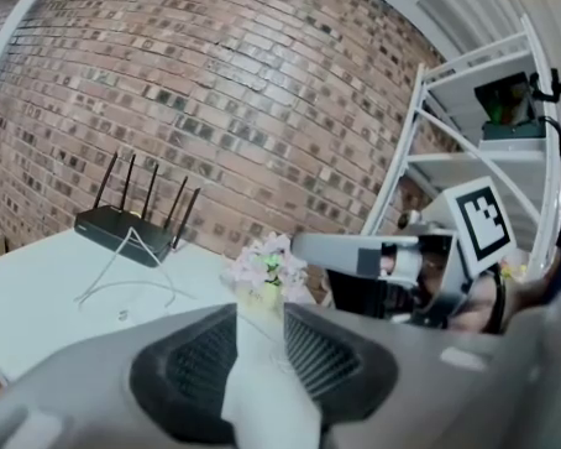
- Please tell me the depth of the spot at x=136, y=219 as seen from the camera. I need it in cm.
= 46.1
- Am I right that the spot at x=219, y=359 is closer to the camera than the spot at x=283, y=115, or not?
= Yes
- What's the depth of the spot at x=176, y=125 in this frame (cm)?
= 52.2
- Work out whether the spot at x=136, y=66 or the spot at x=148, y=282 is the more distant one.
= spot at x=136, y=66
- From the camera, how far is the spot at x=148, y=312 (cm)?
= 26.9
